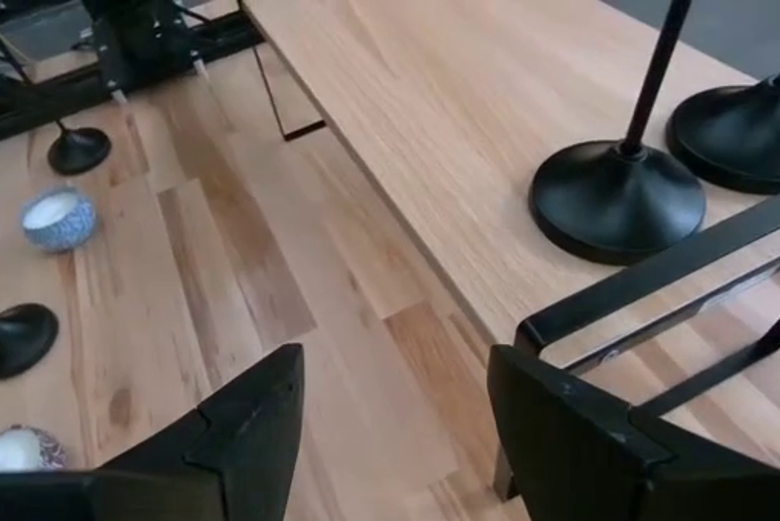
Operator: Would a 0.2 m advance of the TCP along its approach vector fall short of the black candle stick holder at column 753, row 136? Reply YES or NO.
Robot: NO
Operator: please estimate depth for the taller holder at column 616, row 197
Robot: ~0.196 m
Operator: Please report the up or down distance, in the wrist camera image, between the gripper's pointing line and the taller holder at column 616, row 197.
Robot: Up: 0.016 m
Operator: Lateral shift needed to align the end effector with the black candle stick holder at column 753, row 136?
Robot: Right: 0.156 m
